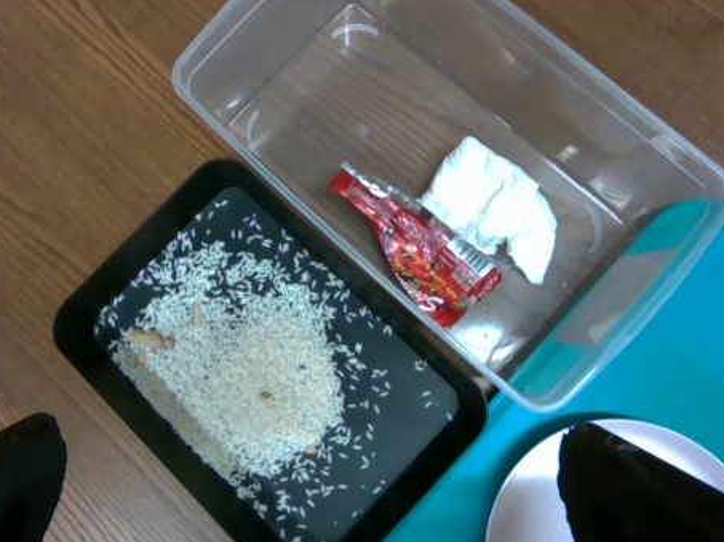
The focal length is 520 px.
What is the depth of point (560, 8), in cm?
43.4
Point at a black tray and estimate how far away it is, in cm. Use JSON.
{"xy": [414, 458], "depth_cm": 38.1}
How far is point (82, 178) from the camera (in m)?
0.43
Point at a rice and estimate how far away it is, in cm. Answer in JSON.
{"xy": [240, 386], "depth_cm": 39.6}
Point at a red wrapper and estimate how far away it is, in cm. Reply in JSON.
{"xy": [449, 275], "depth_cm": 36.2}
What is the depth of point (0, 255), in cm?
42.8
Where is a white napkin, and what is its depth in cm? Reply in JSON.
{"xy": [481, 197], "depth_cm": 37.2}
